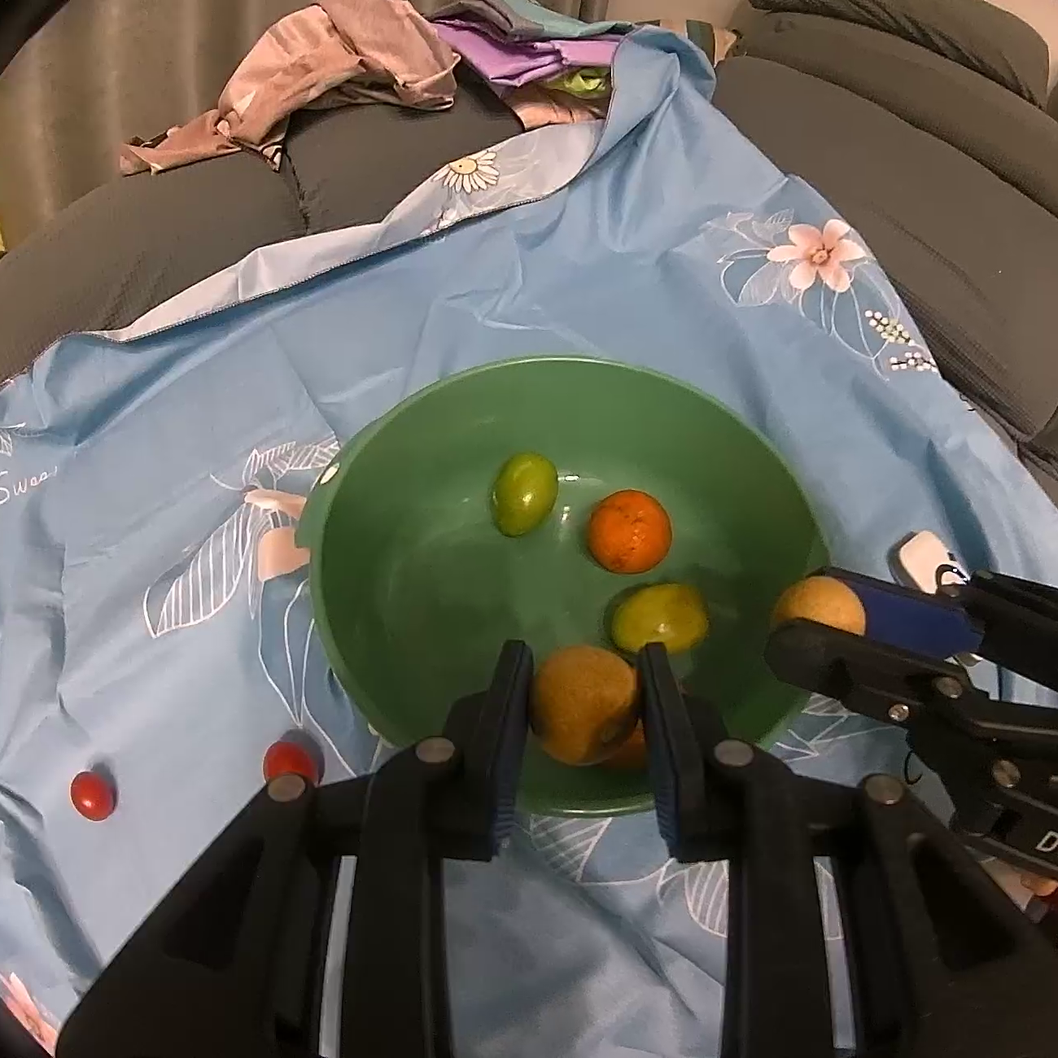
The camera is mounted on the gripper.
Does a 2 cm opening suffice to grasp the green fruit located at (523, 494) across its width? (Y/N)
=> N
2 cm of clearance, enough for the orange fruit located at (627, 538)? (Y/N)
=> N
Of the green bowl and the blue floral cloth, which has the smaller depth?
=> the green bowl
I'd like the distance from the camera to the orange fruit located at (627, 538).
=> 24 cm
